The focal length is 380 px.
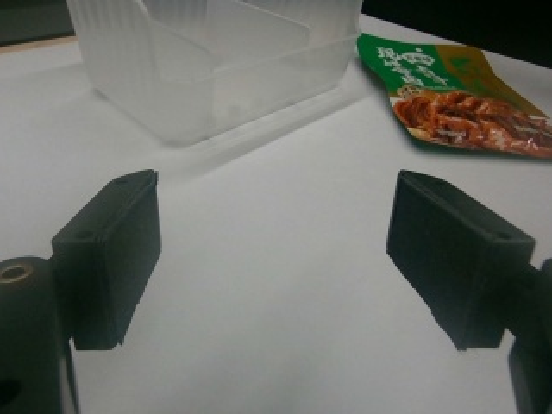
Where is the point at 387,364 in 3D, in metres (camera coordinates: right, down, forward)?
(0.047, 0.067, 0.161)

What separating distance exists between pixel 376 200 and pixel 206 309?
13.8cm

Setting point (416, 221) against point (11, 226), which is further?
point (11, 226)

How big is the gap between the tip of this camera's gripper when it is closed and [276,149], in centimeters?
17.8

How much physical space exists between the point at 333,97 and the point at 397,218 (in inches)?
11.16

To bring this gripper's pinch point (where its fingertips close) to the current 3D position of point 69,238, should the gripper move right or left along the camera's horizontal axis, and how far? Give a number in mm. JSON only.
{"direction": "left", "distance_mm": 38}

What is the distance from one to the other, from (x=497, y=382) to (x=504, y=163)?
0.208 meters

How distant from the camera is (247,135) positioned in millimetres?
289

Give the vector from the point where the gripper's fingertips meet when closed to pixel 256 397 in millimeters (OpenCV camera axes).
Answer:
(-5, 77, 34)

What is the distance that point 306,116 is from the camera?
0.328 m

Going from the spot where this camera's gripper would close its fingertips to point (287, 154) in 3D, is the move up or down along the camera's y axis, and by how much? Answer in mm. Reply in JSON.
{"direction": "up", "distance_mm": 34}

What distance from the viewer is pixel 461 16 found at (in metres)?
0.612

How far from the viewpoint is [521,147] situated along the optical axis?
1.045ft

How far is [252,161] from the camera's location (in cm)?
26.5

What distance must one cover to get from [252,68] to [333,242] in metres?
0.136

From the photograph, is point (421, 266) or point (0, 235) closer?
point (421, 266)

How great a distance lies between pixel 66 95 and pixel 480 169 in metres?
0.342

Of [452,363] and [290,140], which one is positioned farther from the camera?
[290,140]

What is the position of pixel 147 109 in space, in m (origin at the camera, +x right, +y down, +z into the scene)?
(-0.093, -0.071, 0.265)

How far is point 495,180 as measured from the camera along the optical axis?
291 millimetres

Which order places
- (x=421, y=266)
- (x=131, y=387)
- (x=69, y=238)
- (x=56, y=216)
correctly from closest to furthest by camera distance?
1. (x=69, y=238)
2. (x=421, y=266)
3. (x=131, y=387)
4. (x=56, y=216)

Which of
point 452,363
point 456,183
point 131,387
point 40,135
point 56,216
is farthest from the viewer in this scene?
point 456,183

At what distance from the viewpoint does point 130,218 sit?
0.082 m

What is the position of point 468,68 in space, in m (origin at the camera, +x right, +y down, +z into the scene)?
(0.222, -0.161, 0.447)

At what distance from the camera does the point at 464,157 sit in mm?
311

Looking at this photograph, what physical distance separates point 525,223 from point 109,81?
1.045 ft

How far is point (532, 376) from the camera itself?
65 mm
